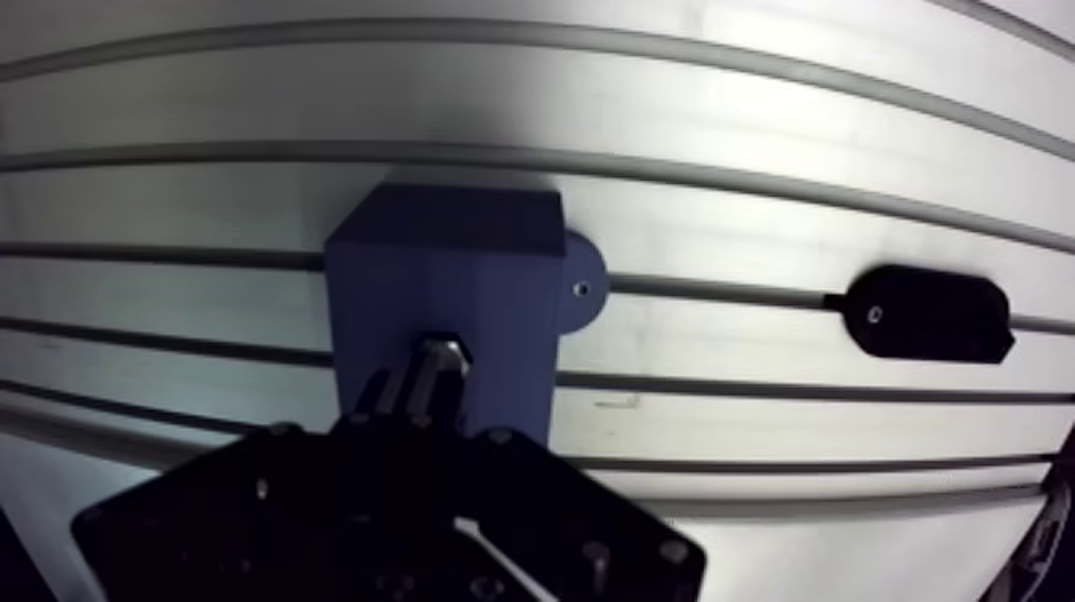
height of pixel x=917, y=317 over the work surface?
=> 18 millimeters
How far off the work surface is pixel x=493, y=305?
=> 70 millimeters
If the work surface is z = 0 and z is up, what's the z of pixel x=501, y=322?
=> 70 millimeters
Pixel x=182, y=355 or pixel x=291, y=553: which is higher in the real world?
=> Pixel x=291, y=553
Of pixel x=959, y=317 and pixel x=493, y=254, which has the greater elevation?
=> Pixel x=493, y=254
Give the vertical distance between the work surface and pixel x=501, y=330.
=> 70 millimeters
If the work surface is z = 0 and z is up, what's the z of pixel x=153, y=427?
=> 0 millimeters
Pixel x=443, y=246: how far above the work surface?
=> 67 millimeters
